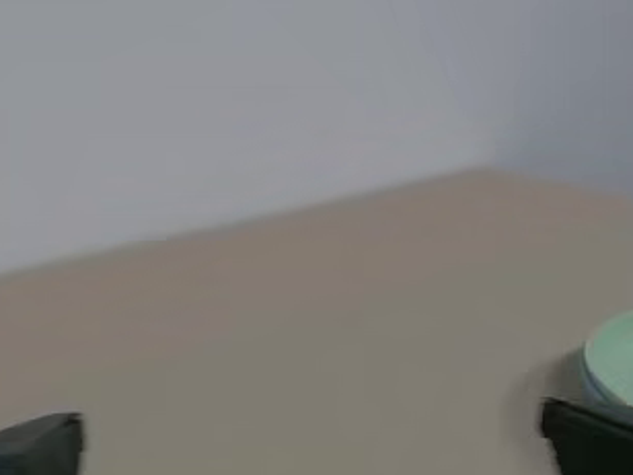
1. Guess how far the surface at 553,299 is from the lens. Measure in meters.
0.51 meters
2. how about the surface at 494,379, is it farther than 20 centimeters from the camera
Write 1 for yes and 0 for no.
1
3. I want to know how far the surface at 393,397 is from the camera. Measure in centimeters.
39 centimeters
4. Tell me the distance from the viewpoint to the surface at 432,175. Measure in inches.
33 inches
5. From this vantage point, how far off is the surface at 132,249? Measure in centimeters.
60 centimeters
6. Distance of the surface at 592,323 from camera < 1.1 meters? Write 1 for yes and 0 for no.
1
